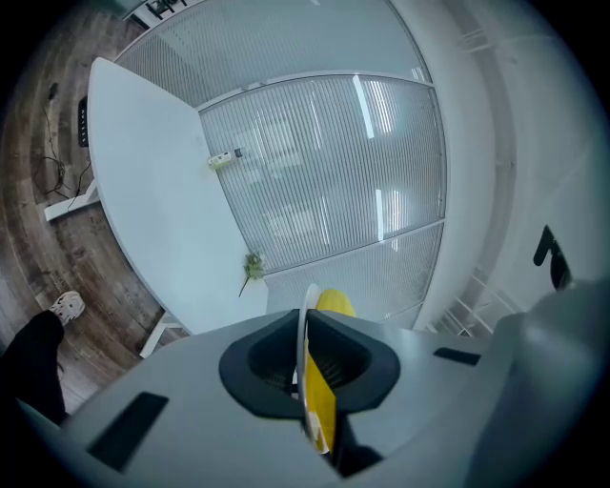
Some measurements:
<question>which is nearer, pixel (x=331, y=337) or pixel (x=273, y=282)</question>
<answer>Pixel (x=331, y=337).</answer>
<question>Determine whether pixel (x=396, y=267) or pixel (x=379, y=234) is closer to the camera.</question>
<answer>Pixel (x=379, y=234).</answer>
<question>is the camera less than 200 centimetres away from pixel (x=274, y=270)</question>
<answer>Yes.</answer>
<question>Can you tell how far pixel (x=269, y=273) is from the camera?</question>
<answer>98.1 centimetres.</answer>
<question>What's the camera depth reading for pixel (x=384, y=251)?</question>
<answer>102.2 centimetres.</answer>
